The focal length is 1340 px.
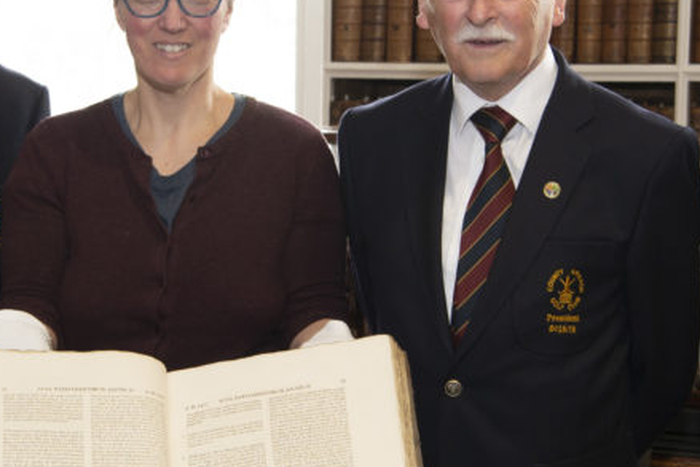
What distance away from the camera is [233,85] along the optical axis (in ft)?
15.8

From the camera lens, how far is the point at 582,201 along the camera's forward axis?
1.70 metres

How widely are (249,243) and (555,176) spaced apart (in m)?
0.40

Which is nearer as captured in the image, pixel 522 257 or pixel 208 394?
pixel 208 394

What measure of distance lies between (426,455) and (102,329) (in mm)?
445

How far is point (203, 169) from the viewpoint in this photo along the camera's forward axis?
5.51 feet

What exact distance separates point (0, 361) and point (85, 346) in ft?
1.71

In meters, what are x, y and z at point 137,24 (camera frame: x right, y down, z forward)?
(-0.26, -0.25, 1.64)

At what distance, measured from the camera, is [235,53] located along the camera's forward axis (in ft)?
15.7

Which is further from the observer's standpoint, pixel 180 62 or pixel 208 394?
pixel 180 62

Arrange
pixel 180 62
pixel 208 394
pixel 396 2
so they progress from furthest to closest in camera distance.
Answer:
pixel 396 2 → pixel 180 62 → pixel 208 394

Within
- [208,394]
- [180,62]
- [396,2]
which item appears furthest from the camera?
[396,2]

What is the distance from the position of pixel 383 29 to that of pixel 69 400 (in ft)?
9.59

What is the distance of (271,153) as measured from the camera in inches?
67.1

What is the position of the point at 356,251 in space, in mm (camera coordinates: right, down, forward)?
(9, 24, 1812)

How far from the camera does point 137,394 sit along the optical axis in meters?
1.15

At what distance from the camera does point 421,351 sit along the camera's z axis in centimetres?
172

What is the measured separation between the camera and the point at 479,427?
1.69 metres

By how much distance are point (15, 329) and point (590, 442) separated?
0.73 meters

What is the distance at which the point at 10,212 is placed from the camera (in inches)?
66.5

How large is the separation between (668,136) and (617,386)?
331mm

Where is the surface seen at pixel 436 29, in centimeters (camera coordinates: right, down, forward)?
(11, -26, 175)

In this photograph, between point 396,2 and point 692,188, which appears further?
point 396,2
